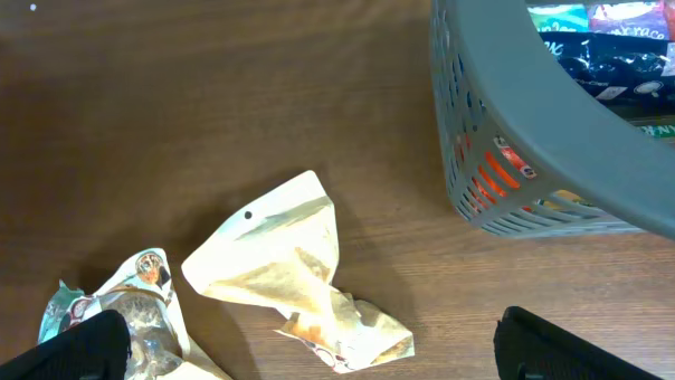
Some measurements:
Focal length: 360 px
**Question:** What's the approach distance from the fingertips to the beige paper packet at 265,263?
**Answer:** 0.204 m

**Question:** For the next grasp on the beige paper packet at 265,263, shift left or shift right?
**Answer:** Left

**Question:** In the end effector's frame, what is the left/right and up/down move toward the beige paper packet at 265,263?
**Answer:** 0.052 m left and 0.125 m down

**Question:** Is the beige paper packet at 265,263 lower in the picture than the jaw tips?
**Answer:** No

